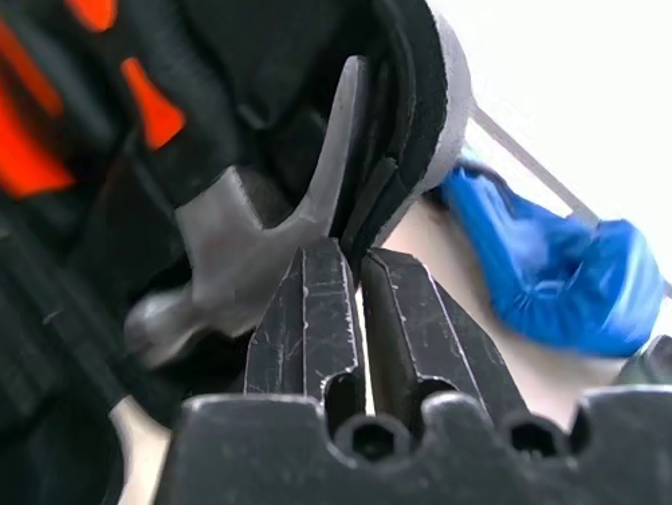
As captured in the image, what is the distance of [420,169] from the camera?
97mm

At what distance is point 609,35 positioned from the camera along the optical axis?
707mm

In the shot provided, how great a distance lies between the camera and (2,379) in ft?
0.510

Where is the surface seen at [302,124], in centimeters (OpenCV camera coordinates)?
(-0.8, -3.0, 12.4)

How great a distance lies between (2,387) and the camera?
0.505 feet

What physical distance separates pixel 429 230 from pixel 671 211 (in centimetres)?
43.9

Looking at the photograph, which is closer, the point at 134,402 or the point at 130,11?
the point at 130,11

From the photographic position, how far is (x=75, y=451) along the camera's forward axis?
15.4 centimetres

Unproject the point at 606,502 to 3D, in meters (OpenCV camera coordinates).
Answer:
(0.021, 0.020, 0.042)

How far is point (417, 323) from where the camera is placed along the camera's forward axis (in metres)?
0.074

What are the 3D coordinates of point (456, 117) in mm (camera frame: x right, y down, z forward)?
(23, -25, 101)

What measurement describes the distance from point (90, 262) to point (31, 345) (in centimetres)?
3.4

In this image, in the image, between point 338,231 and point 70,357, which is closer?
point 338,231

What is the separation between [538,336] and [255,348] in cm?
34.1

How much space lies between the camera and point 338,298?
0.077m

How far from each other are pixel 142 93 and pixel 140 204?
0.098ft

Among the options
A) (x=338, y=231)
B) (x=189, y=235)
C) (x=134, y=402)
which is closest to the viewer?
(x=338, y=231)

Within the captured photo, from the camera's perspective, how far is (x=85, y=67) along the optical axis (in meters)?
0.142

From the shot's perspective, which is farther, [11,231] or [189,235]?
[11,231]

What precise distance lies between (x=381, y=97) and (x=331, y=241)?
0.106 feet

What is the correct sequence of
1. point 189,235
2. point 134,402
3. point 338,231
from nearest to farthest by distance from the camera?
point 338,231 → point 189,235 → point 134,402

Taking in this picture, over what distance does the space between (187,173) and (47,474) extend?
95mm

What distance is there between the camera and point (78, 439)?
156mm
